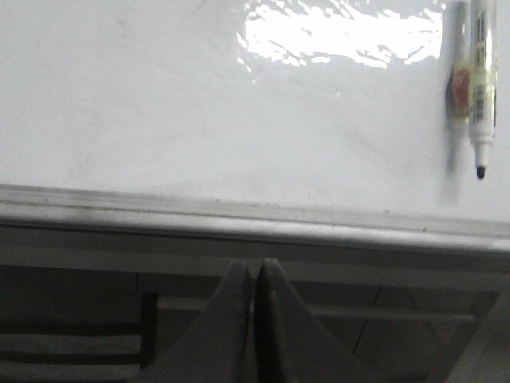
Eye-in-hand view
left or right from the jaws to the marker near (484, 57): right
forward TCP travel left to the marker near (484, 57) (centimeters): 16
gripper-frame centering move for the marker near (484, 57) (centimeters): right 15; up 5
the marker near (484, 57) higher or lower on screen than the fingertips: higher
